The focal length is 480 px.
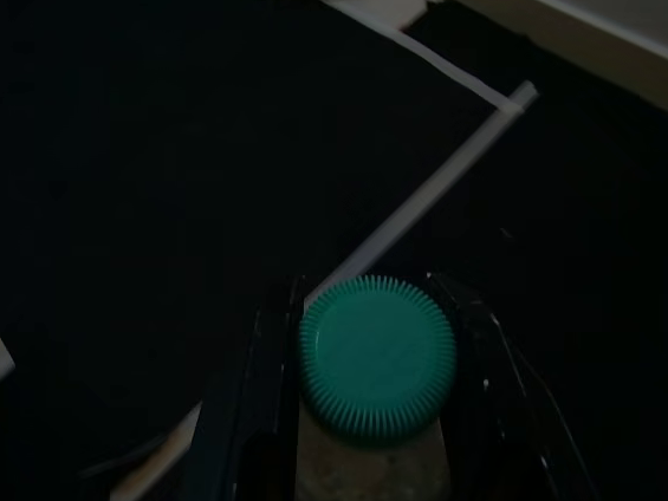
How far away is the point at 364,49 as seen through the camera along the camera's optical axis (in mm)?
1061

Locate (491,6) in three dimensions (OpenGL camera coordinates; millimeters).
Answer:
(348, 540, -1035)

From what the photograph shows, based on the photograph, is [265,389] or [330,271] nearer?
[265,389]

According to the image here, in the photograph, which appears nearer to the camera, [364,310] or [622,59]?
[364,310]

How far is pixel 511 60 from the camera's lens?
1.005 m

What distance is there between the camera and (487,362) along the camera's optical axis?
0.079 meters

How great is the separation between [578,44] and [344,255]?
64.7 cm

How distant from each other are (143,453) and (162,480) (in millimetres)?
52

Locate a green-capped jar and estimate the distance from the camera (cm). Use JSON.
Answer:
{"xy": [376, 357], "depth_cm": 8.1}

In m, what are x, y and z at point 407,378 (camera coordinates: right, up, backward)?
(0.013, -0.023, -0.085)

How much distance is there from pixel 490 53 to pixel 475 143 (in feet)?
0.804

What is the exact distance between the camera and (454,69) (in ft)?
3.319

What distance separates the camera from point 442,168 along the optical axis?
909 mm

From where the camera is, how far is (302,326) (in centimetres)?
8.1

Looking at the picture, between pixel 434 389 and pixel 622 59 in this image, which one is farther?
pixel 622 59

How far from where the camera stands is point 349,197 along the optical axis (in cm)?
90.2

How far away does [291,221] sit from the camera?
0.894 meters

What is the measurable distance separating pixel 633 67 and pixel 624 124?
4.33 inches
